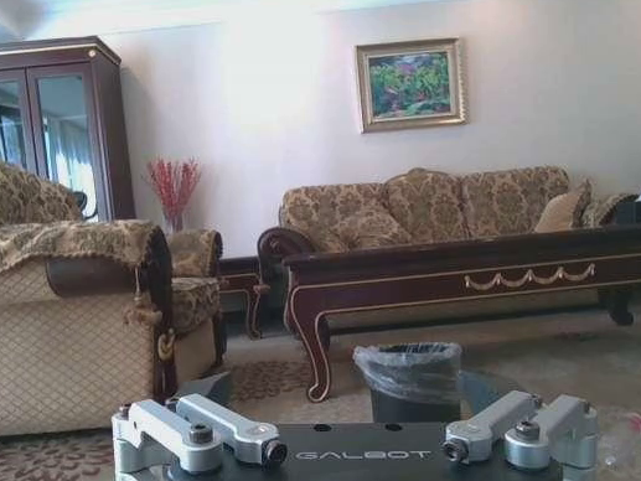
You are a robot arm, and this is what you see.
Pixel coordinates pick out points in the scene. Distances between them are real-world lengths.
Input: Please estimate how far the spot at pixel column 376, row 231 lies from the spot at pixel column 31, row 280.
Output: 7.3 feet.
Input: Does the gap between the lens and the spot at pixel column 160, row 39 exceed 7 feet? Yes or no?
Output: Yes.
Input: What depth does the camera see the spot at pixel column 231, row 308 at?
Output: 11.1 feet.
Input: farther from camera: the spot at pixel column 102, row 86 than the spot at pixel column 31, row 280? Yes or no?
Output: Yes.
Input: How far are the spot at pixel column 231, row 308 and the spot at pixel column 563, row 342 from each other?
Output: 6.9 feet.
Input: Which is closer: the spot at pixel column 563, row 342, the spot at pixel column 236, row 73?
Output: The spot at pixel column 563, row 342.
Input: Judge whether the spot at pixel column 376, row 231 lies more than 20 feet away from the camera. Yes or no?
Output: No.
